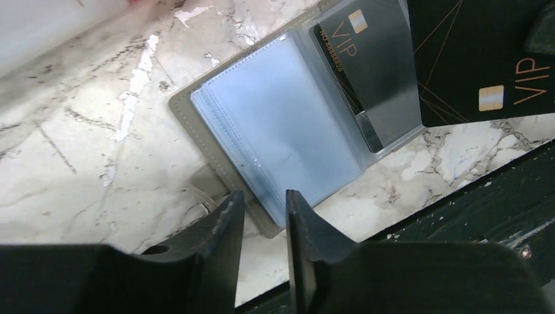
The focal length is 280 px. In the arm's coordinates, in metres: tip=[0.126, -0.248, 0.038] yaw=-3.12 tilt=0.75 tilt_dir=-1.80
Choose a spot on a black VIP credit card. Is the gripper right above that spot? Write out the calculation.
Black VIP credit card: at (366, 72)
Going straight down, the gripper lands at: (260, 187)
Gap right in the picture ≈ 0.063 m
Gap up in the picture ≈ 0.068 m
Picture right, in the arm's axes = (cos(yaw), sin(yaw)) = (cos(-3.12), sin(-3.12)) = (-1.000, -0.022)
Picture up, in the arm's axes = (-sin(yaw), cos(yaw)) = (0.022, -1.000)
Move = gap right × picture right + gap up × picture up = 0.063 × (-1.000, -0.022) + 0.068 × (0.022, -1.000) = (-0.062, -0.069) m
New position = tip + move = (0.126, -0.248) + (-0.062, -0.069) = (0.064, -0.317) m
Distance to move = √((-0.062)² + (-0.069)²) = 0.093 m
Lined up (within 0.02 m)? 0.093 ≥ 0.02, so no
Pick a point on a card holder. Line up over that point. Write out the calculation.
Card holder: at (281, 131)
Going straight down, the gripper lands at: (260, 187)
Gap right in the picture ≈ 0.012 m
Gap up in the picture ≈ 0.034 m
Picture right, in the arm's axes = (cos(yaw), sin(yaw)) = (cos(-3.12), sin(-3.12)) = (-1.000, -0.022)
Picture up, in the arm's axes = (-sin(yaw), cos(yaw)) = (0.022, -1.000)
Move = gap right × picture right + gap up × picture up = 0.012 × (-1.000, -0.022) + 0.034 × (0.022, -1.000) = (-0.011, -0.034) m
New position = tip + move = (0.126, -0.248) + (-0.011, -0.034) = (0.115, -0.282) m
Distance to move = √((-0.011)² + (-0.034)²) = 0.036 m
Already lined up (within 0.02 m)? 0.036 ≥ 0.02, so no
